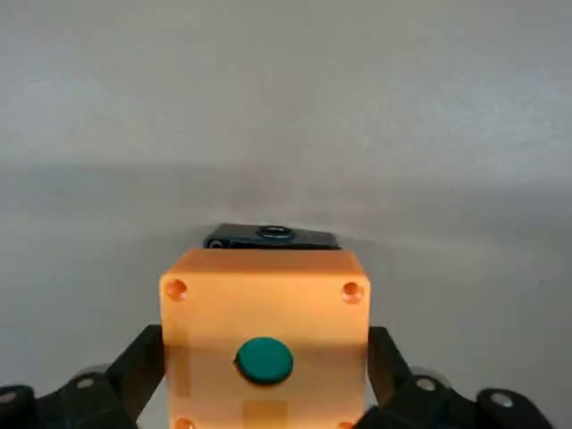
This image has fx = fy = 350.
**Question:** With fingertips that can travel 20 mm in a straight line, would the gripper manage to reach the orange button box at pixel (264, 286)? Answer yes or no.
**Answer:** no

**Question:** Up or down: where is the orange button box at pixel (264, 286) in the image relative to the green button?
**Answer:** up

